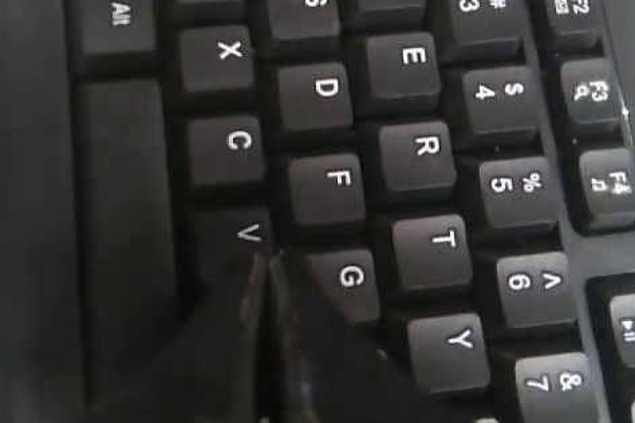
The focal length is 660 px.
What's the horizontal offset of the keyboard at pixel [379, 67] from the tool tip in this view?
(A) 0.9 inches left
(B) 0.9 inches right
B

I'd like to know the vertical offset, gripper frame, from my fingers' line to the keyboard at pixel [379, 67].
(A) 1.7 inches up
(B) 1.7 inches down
A

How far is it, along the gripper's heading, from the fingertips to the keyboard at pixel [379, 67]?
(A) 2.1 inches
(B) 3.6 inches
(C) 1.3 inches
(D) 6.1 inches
C

